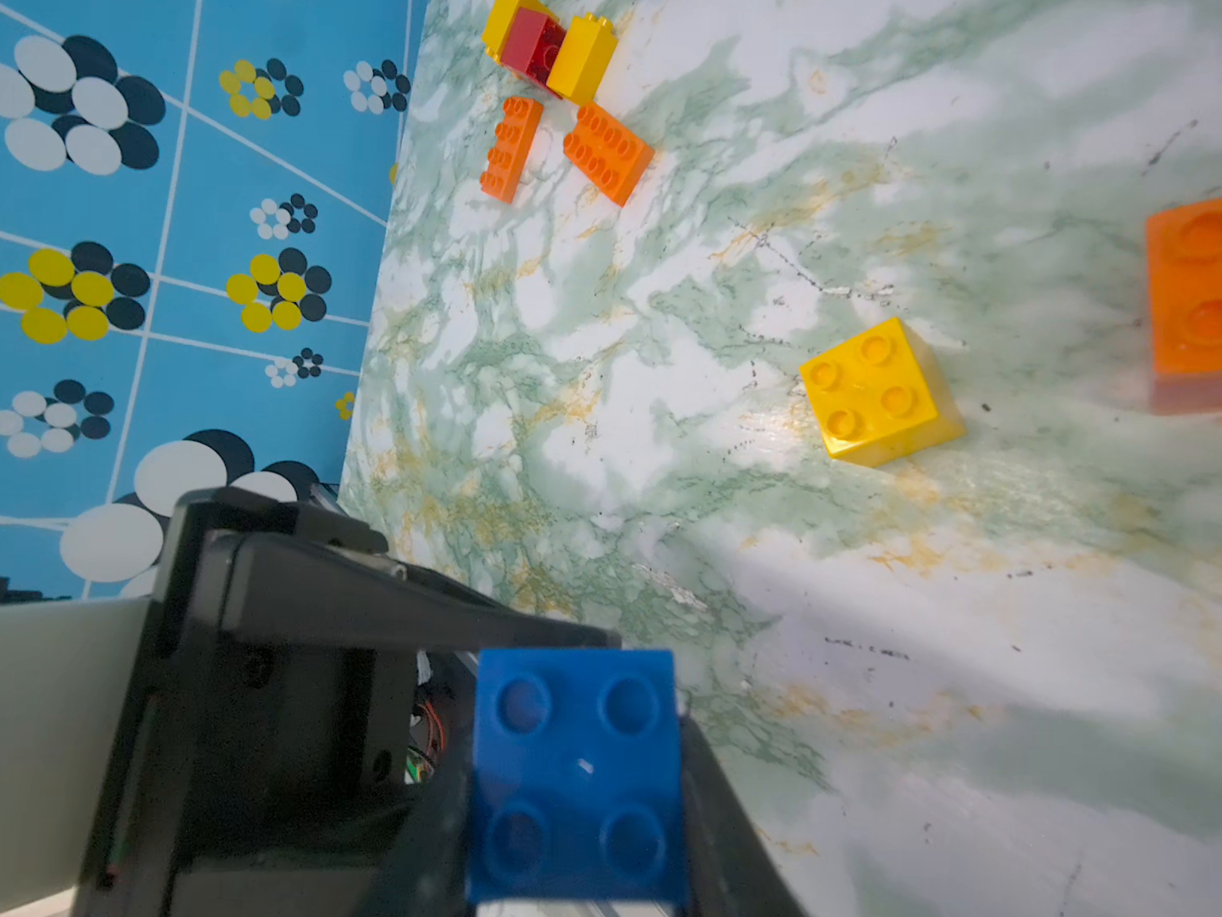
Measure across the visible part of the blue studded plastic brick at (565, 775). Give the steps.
Real span ≈ 3.1 cm
Edge pixels: (474, 774), (679, 777)
Span in the image = √((679 − 474)² + (777 − 774)²) = 205 px
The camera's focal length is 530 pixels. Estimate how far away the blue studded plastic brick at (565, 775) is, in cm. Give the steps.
Depth = focal length × real span ÷ span in the image = 530 × 3.1 ÷ 205 = 8.0 cm
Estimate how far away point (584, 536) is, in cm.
29.6
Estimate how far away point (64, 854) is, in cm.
9.8
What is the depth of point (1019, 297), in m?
0.171
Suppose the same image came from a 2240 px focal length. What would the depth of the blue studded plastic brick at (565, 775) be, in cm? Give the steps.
Depth = focal length × real span ÷ span in the image = 2240 × 3.1 ÷ 205 = 33.9 cm
